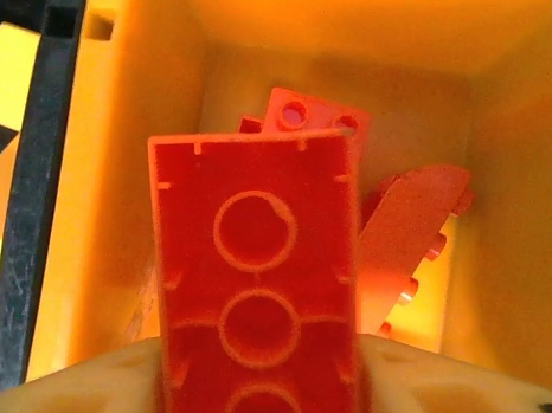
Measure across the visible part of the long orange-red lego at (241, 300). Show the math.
Real size: about 3.2 cm
Opposite edges: (160, 304), (355, 296)
Size in the image = sqrt((355 - 160)^2 + (304 - 296)^2) = 195 px
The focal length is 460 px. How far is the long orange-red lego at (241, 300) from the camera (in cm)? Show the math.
Depth = focal length * real size / size in the image = 460 * 3.2 / 195 = 7.5 cm
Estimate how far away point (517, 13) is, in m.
0.112
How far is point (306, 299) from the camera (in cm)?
7.8
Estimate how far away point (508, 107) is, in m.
0.136
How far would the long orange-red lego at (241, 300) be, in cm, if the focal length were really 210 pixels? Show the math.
Depth = focal length * real size / size in the image = 210 * 3.2 / 195 = 3.4 cm
